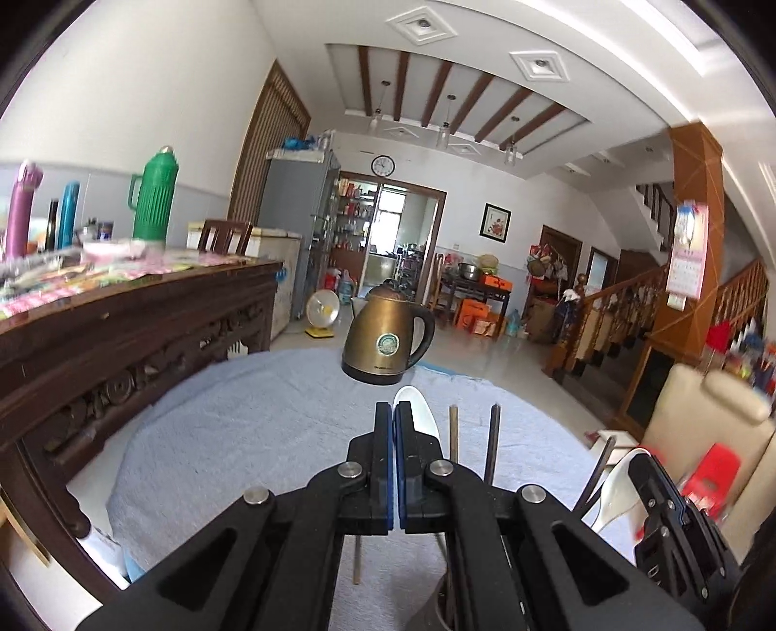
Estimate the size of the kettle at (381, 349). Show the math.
Physical size ≈ 21.5 cm
Edges: (364, 382), (408, 301)
Apparent size = √((408 − 364)² + (382 − 301)²) = 92 px
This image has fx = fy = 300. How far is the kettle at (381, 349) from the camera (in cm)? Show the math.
Distance from the camera = focal length × physical size ÷ apparent size = 300 × 21.5 ÷ 92 = 70.1 cm
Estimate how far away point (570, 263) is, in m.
4.725
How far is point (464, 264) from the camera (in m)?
4.028
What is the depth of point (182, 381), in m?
0.485
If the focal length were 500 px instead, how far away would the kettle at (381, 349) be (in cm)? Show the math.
Distance from the camera = focal length × physical size ÷ apparent size = 500 × 21.5 ÷ 92 = 116.8 cm
